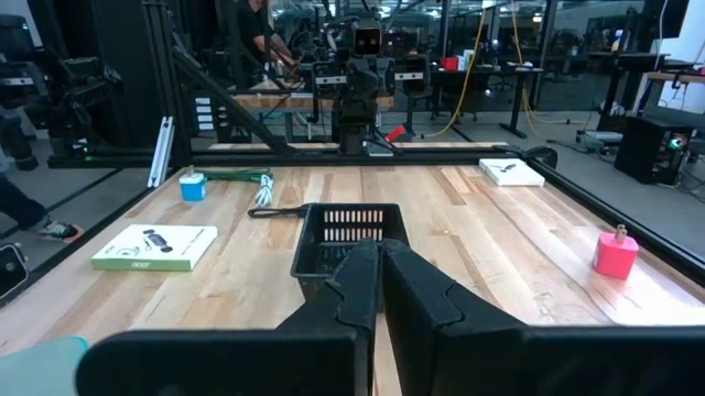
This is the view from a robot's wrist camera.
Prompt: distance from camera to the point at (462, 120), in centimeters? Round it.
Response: 477

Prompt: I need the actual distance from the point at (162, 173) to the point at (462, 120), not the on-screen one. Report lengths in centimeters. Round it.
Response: 459

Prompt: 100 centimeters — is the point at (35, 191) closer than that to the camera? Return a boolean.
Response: false

